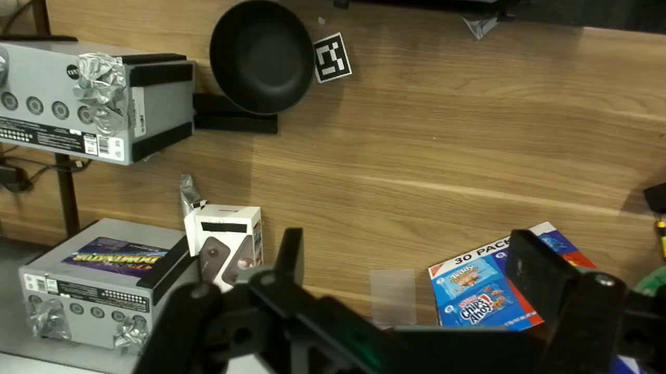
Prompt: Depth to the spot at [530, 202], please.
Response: Around 694 mm.

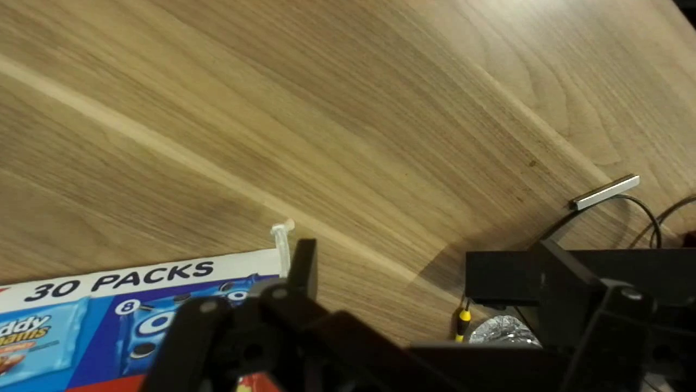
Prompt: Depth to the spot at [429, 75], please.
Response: Around 291 mm.

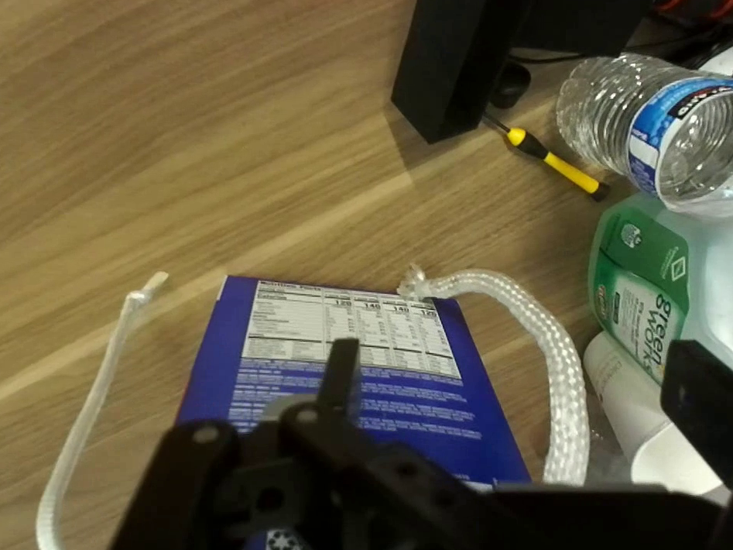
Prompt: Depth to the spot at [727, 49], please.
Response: Around 342 mm.

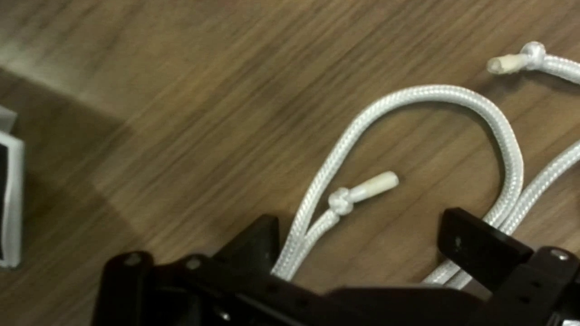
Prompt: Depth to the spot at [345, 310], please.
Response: Around 76 mm.

